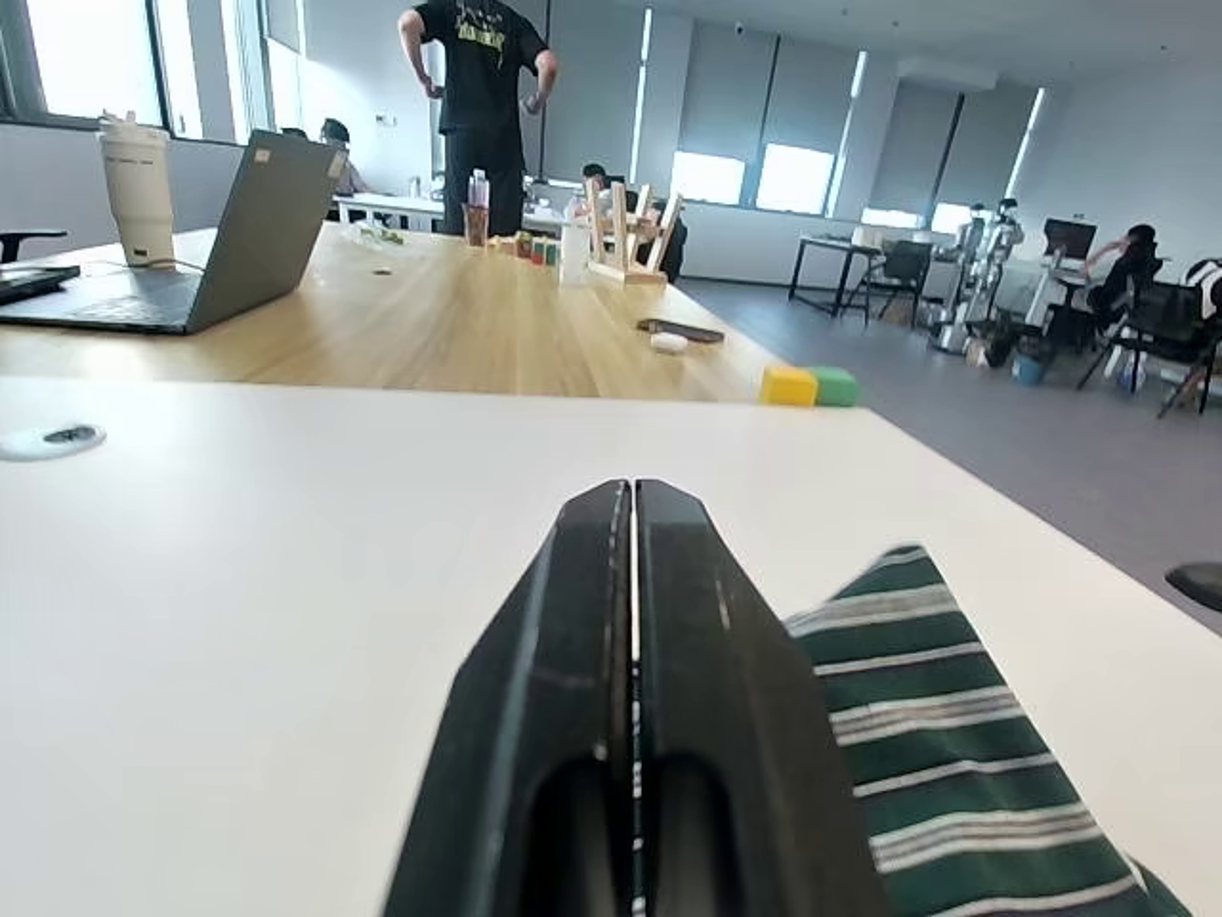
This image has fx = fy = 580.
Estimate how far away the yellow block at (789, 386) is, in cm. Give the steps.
True span ≈ 5.5 cm
Endpoints: (762, 384), (816, 388)
Span in pixels = sqrt((816 - 762)^2 + (388 - 384)^2) = 54 px
Depth = focal length * true span / span in pixels = 580 * 5.5 / 54 = 59.1 cm
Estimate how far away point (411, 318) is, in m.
0.818
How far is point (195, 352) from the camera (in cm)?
56.4
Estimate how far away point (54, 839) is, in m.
0.168
